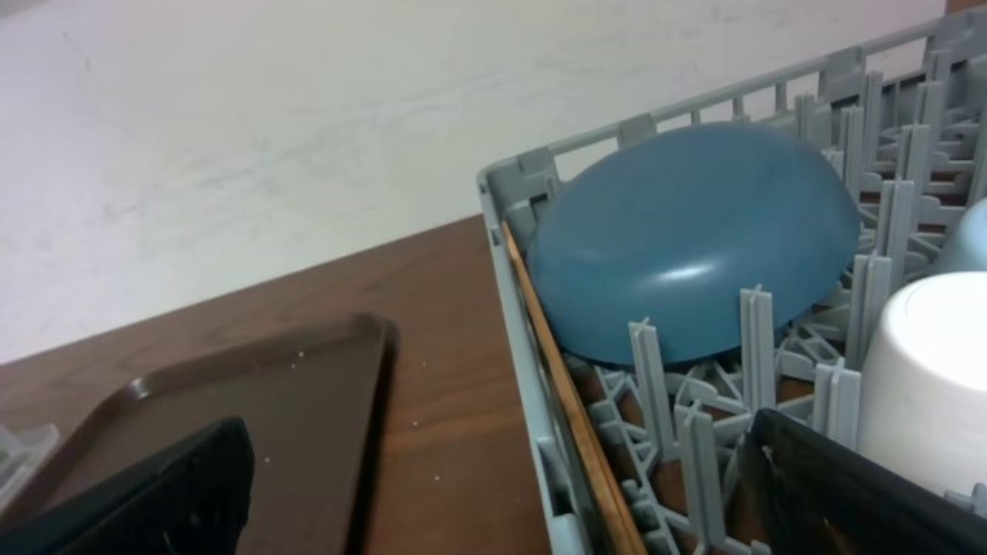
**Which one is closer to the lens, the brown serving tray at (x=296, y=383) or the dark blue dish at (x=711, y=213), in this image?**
The dark blue dish

